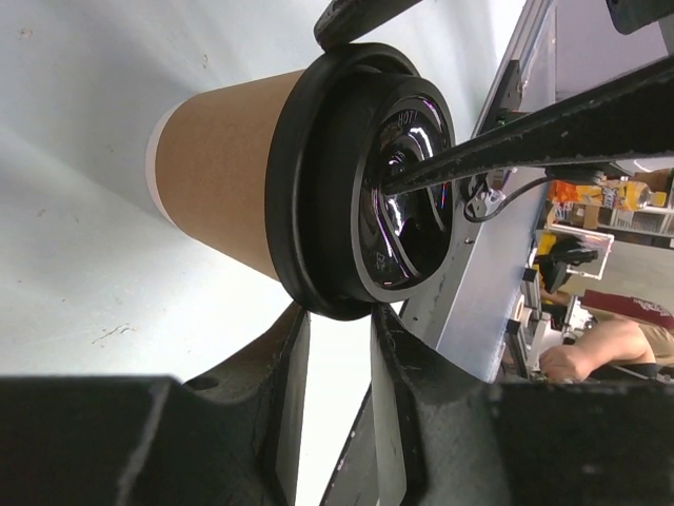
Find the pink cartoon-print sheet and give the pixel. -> no pink cartoon-print sheet visible
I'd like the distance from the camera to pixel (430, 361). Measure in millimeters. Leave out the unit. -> 88
